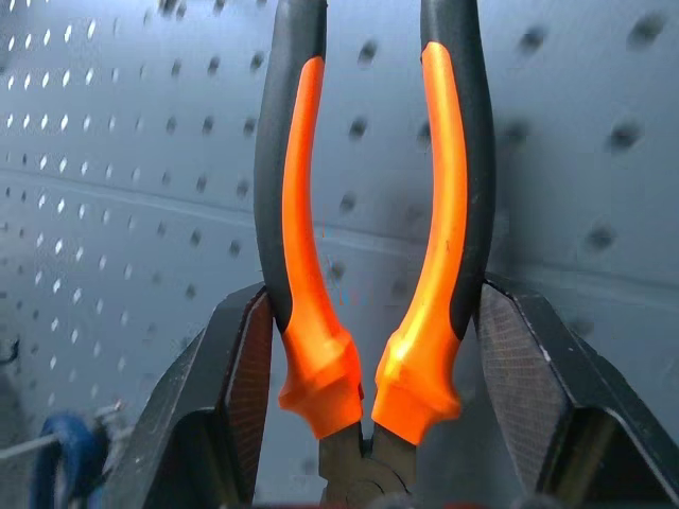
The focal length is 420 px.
Work out how far the point at 637,156 is from the camera's viewpoint.
Answer: 10.7 centimeters
What is the depth value of the point at 459,51?
Answer: 7.9 centimeters
Could you estimate how far the pliers at 448,202 is from the camera?
Answer: 8.2 centimeters
Check which of the point at 539,154 and the pegboard at 127,127 is farther from the camera.
Answer: the pegboard at 127,127
please estimate depth for the point at 471,52
Answer: 7.9 centimeters
Is the point at 590,322 further back in the scene than the point at 511,443?
Answer: yes
If you stretched a string from the pliers at 448,202 straight to the pegboard at 127,127, how long would it be?
Answer: 17.7 centimeters
